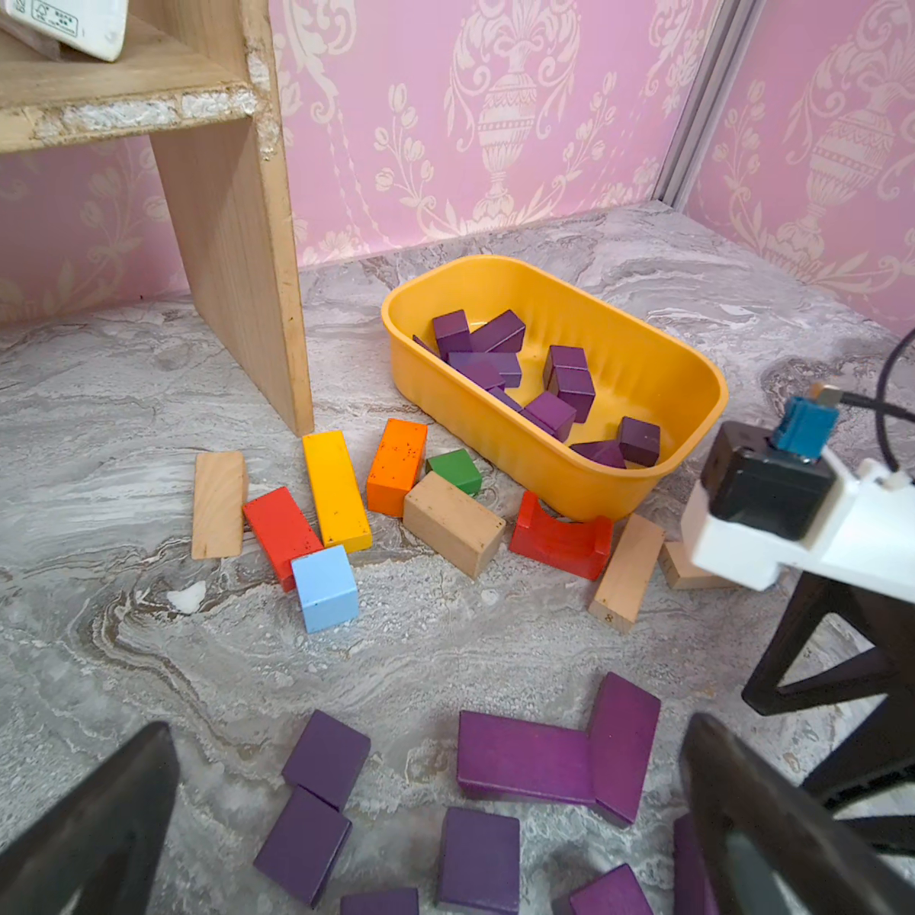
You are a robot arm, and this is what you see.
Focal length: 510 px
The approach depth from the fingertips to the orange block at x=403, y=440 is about 10 inches.
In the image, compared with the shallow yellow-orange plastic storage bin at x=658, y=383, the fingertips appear lower.
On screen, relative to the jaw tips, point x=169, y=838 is lower.
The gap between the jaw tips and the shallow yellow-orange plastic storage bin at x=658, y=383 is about 15 inches.
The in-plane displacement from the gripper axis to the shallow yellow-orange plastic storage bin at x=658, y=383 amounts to 7 inches to the right and 2 inches down.
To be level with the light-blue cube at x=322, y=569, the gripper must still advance 6 inches.
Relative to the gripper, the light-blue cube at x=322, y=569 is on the left.
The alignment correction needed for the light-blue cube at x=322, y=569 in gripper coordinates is 2 inches to the left and 4 inches down.
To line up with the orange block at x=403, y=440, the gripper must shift left.
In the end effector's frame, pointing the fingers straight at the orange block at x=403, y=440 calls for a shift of 1 inch to the left and 3 inches down.
